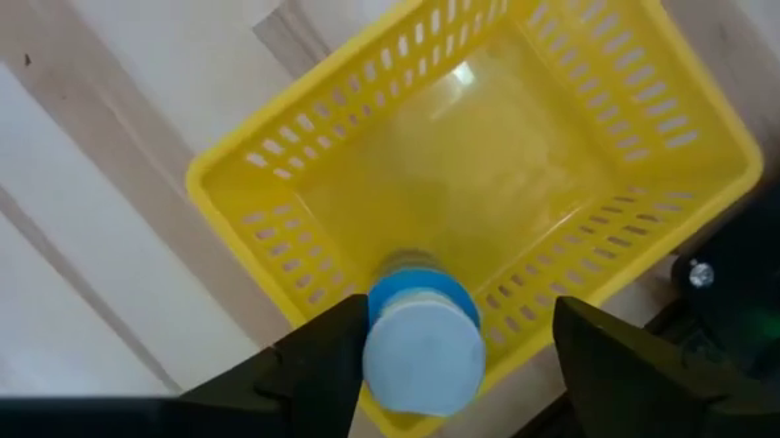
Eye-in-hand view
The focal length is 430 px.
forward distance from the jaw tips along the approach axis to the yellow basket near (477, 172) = 93 mm.
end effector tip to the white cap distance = 21 mm.
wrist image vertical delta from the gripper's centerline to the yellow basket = 17 mm up.
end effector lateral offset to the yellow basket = 14 mm right.
